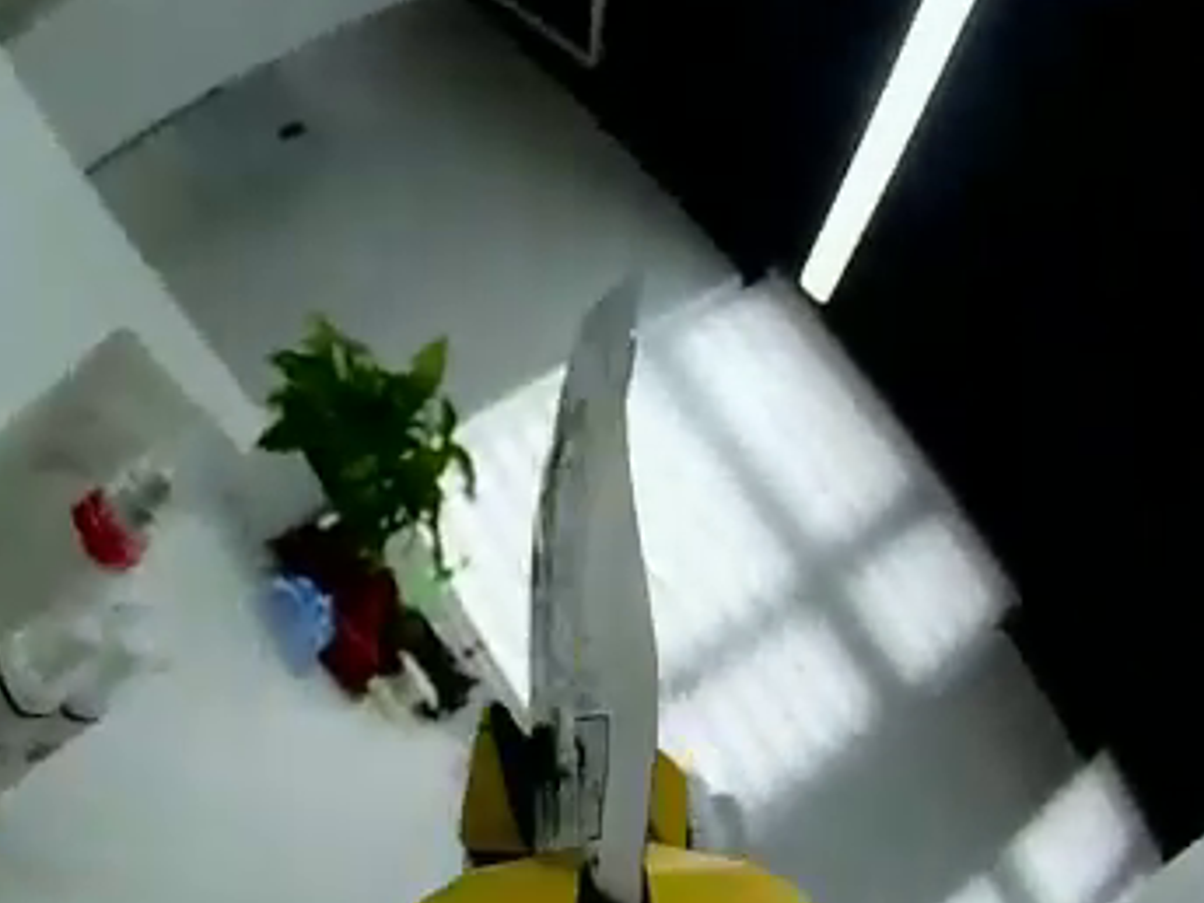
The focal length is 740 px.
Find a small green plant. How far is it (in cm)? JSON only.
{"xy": [351, 432], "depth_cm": 93.6}
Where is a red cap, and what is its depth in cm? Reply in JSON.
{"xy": [110, 544], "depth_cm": 23.8}
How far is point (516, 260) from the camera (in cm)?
266.9
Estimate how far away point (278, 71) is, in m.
2.76
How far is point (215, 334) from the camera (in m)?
2.48
